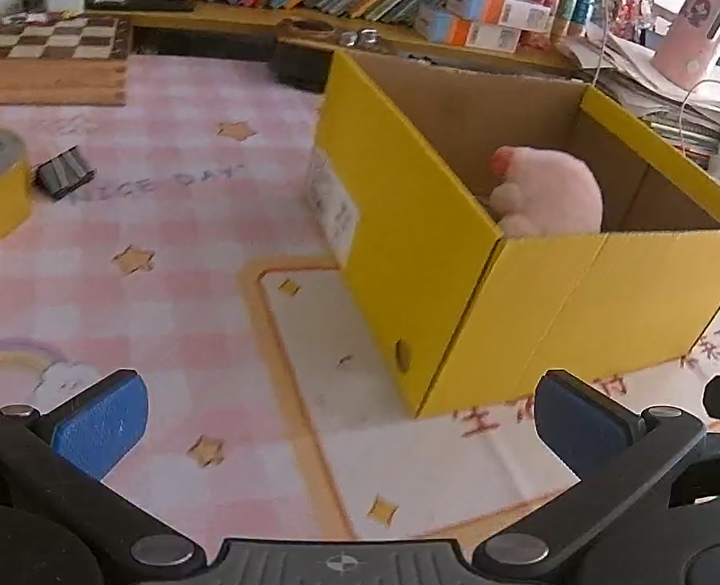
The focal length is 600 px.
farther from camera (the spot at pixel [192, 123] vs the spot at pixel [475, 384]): the spot at pixel [192, 123]
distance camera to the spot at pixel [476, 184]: 50 centimeters
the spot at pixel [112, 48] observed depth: 48 centimeters
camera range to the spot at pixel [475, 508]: 28 centimeters
